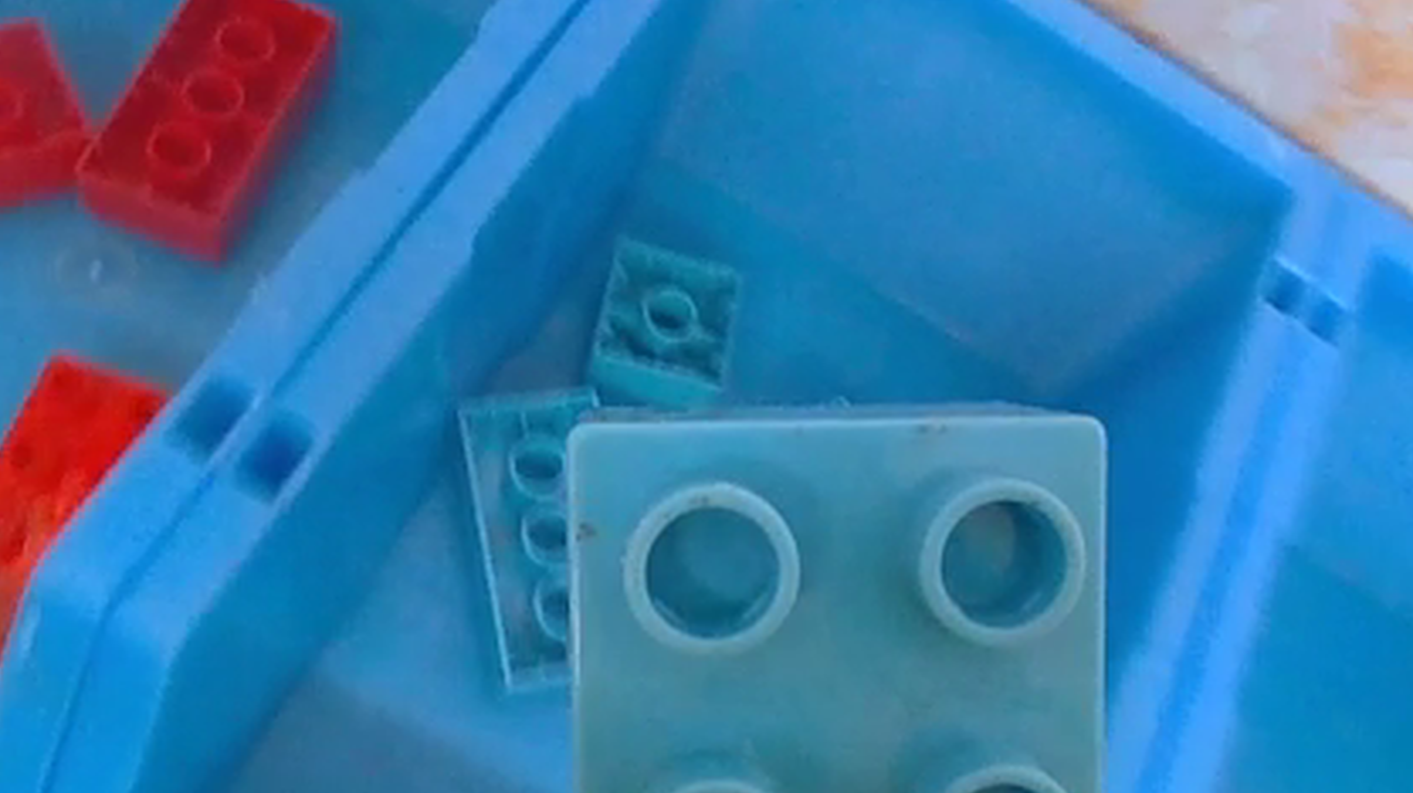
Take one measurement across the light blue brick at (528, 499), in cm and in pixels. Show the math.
Real span ~ 6.5 cm
Edges: (528, 398), (528, 686)
Span in pixels = 686 - 398 = 288 px
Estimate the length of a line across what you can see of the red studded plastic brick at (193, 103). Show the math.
Real span ~ 3.5 cm
Edges: (140, 74), (274, 147)
Span in pixels = sqrt((274 - 140)**2 + (147 - 74)**2) = 153 px
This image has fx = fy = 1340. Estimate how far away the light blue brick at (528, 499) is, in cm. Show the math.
Distance from the camera = focal length * real span / span in pixels = 1340 * 6.5 / 288 = 30.2 cm
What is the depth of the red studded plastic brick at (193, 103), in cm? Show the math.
Distance from the camera = focal length * real span / span in pixels = 1340 * 3.5 / 153 = 30.7 cm
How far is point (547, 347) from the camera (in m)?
0.328
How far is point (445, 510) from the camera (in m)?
0.309
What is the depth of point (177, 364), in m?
0.299
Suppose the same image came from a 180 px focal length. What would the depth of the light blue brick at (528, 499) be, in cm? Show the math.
Distance from the camera = focal length * real span / span in pixels = 180 * 6.5 / 288 = 4.1 cm
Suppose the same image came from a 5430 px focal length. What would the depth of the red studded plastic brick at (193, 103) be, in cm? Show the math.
Distance from the camera = focal length * real span / span in pixels = 5430 * 3.5 / 153 = 124.2 cm
